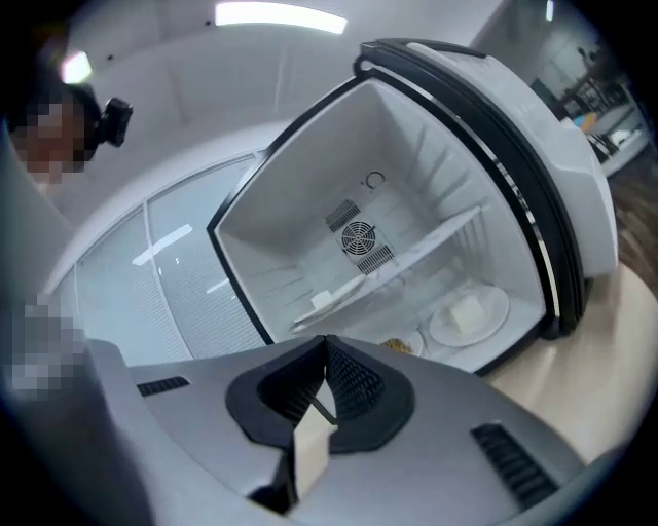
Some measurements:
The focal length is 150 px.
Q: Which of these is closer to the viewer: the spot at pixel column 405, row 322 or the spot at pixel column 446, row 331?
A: spot at pixel column 446, row 331
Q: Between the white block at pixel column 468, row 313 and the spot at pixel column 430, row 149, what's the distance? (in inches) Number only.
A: 10.2
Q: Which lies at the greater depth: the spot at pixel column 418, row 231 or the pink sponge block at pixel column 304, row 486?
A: not in the image
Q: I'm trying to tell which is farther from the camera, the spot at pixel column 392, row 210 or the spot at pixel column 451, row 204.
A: spot at pixel column 392, row 210
